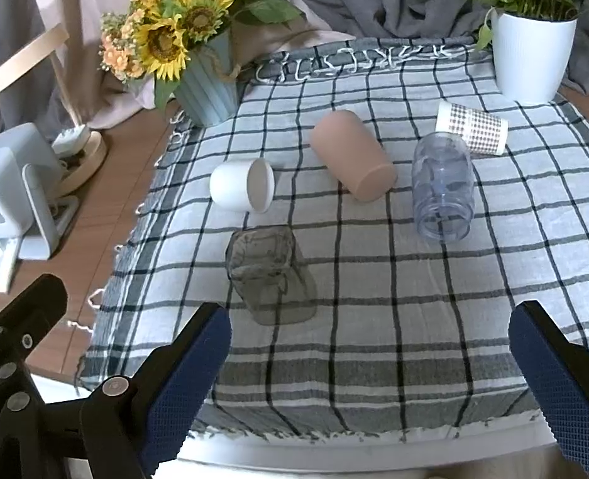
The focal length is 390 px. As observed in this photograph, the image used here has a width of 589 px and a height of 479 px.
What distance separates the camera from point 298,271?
13.68 inches

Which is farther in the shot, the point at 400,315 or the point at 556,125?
the point at 556,125

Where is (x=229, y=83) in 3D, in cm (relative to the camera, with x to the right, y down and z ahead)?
(-12.4, -27.0, 64.0)

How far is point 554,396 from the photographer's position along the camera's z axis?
7.3 cm

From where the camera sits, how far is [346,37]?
699 millimetres

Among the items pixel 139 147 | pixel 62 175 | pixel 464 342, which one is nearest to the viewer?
pixel 464 342

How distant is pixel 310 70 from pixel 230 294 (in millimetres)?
486

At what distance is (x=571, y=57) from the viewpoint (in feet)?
1.625

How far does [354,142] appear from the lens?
449 mm

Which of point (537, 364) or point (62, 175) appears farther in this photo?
point (62, 175)

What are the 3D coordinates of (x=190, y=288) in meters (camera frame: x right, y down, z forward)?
(-0.126, 0.060, 0.450)

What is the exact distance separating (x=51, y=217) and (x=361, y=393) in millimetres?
535

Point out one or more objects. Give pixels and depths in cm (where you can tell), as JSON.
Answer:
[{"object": "checked cloth", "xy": [520, 270], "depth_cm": 35.0}, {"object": "white plant pot", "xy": [533, 50], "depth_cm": 43.5}, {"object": "smoky glass cup", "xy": [270, 273]}, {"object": "clear plastic cup", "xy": [442, 185]}, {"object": "pink cup", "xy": [353, 154], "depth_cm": 44.4}, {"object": "projector", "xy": [5, 188]}]

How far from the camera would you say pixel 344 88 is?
65.9cm

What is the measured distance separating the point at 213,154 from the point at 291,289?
1.103ft

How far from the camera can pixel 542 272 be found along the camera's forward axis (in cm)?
33.9

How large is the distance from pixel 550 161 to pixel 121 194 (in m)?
0.675

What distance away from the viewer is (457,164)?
385 millimetres
